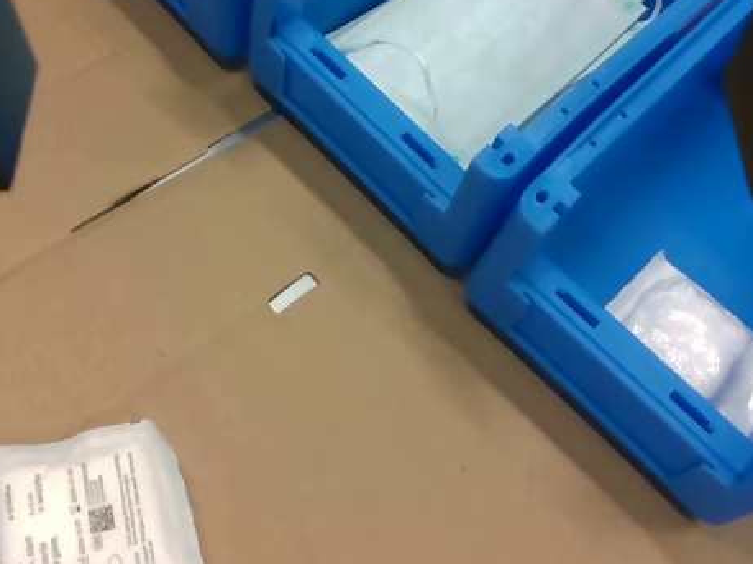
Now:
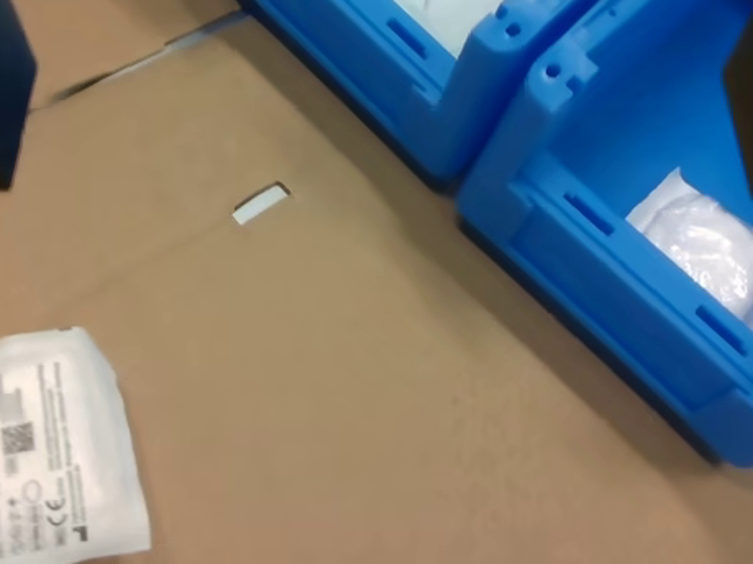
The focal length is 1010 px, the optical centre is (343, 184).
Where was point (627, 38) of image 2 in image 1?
[610, 153]
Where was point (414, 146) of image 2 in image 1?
[426, 239]
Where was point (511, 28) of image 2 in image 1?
[506, 158]
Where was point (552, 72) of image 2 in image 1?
[541, 198]
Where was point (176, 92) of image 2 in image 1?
[218, 193]
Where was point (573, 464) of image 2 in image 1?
[567, 523]
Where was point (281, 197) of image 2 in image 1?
[311, 286]
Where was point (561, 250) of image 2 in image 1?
[555, 337]
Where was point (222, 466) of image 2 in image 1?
[266, 532]
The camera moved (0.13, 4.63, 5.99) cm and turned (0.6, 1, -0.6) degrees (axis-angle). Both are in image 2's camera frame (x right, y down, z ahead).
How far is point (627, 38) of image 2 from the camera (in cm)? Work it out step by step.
Same point in image 1: (610, 153)
Lens distortion: small
Without the rotation = (610, 153) rotated by (-0.6, -1, 0.6) degrees = (591, 166)
Parallax in y = 166 - 38 = 128 px
Pixels from centre = 166 - 184 = -18 px
Depth = (focal length * move down - pixels from centre * move ahead) / parallax = (1010 * 4.63 - (-18) * 5.99) / 128 = (4676.3 - (-107.82)) / 128 = 4784.12 / 128 = 37.4 cm
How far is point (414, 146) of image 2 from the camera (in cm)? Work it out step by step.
Same point in image 1: (426, 239)
Lens distortion: small
Without the rotation = (426, 239) rotated by (-0.6, -1, 0.6) degrees = (408, 250)
Parallax in y = 250 - 146 = 104 px
Pixels from centre = 250 - 184 = 66 px
Depth = (focal length * move down - pixels from centre * move ahead) / parallax = (1010 * 4.63 - 66 * 5.99) / 104 = (4676.3 - 395.34) / 104 = 4280.96 / 104 = 41.2 cm
